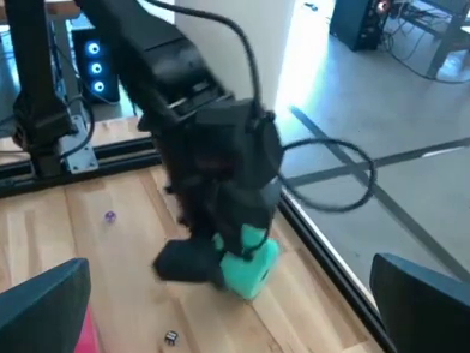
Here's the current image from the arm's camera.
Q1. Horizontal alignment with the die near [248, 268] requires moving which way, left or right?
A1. To grasp the die near [248, 268], the jaws have to slide right.

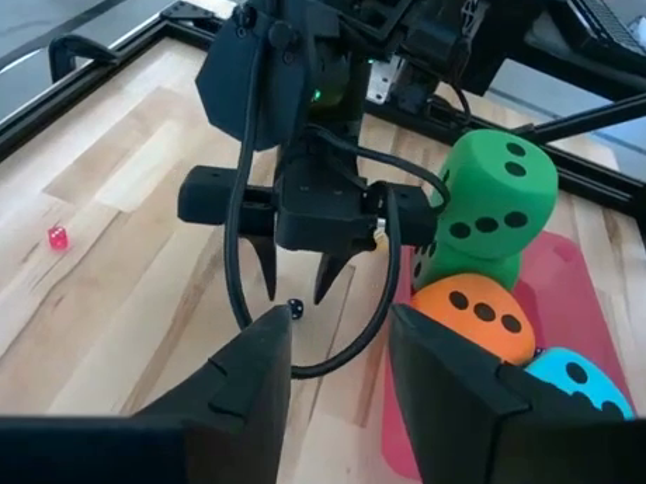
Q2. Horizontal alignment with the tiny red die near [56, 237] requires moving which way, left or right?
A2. To grasp the tiny red die near [56, 237], the jaws have to slide left.

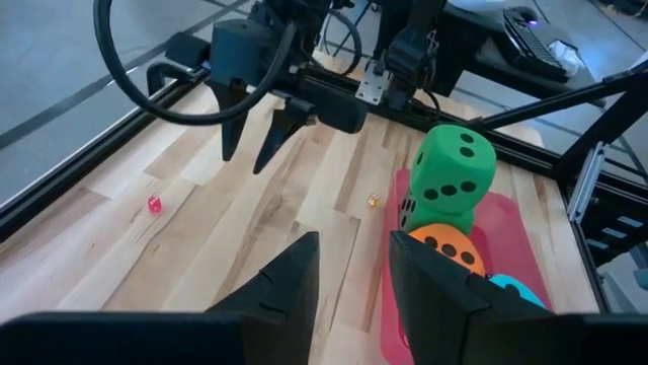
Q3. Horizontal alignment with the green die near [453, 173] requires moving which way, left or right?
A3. To grasp the green die near [453, 173], the jaws have to slide right.

